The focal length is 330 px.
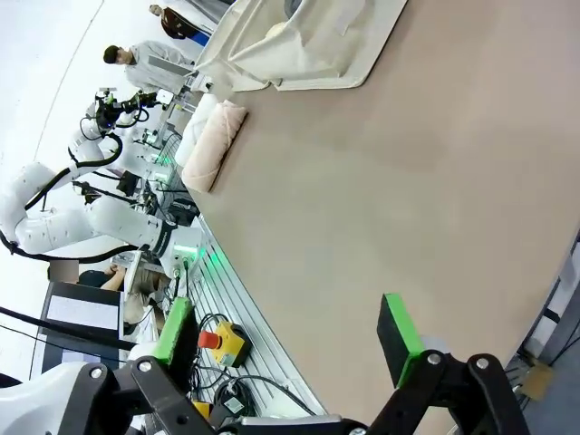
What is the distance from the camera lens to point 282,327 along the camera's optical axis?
37.7 centimetres

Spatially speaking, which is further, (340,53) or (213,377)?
(213,377)

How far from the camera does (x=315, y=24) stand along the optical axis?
342mm

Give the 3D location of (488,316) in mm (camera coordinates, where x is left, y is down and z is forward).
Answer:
(-139, 65, 195)

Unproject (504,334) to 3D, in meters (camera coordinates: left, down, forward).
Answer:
(-0.145, 0.076, 0.181)

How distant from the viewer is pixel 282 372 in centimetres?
56.8

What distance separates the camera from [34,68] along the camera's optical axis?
3.291m

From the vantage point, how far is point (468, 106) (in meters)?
0.259

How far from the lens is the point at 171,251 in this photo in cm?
103.4

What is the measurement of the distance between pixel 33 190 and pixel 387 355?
1.146 meters

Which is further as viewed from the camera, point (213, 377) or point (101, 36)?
point (101, 36)

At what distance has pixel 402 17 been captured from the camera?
14.57 inches

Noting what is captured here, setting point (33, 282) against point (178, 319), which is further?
point (33, 282)

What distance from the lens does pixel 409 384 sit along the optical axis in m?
0.082

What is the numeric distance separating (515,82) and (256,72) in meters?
0.440

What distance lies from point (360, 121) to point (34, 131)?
5.114 metres

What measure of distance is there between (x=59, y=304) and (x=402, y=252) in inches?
53.01

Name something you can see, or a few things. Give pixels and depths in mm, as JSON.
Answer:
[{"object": "towel", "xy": [216, 140], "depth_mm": 699}, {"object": "basket", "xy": [308, 50], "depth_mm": 357}]
